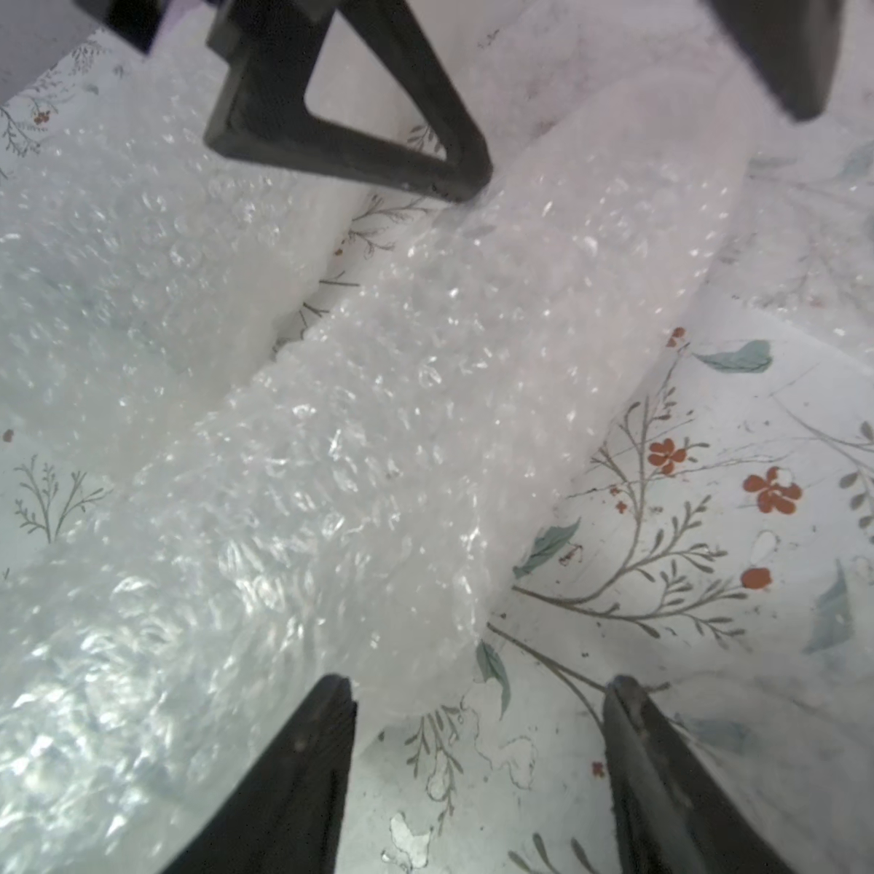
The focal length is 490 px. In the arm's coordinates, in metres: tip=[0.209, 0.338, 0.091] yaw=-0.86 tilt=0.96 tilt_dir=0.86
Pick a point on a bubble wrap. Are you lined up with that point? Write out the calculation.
Bubble wrap: at (97, 304)
Where the gripper would land if it went straight down: (525, 706)
Offset right in the image ≈ -0.117 m
Offset up in the image ≈ 0.101 m
Image right, in the arm's axes = (cos(yaw), sin(yaw)) = (cos(-0.86), sin(-0.86)) = (0.652, -0.758)
Image up, in the arm's axes = (-sin(yaw), cos(yaw)) = (0.758, 0.652)
Move = offset right · image right + offset up · image up = -0.117 · (0.652, -0.758) + 0.101 · (0.758, 0.652) = (0.000, 0.155) m
New position = tip + move = (0.209, 0.338) + (0.000, 0.155) = (0.209, 0.493) m
Distance to move = √(0.000² + 0.155²) = 0.155 m
Lined up (within 0.02 m)? 0.155 ≥ 0.02, so no
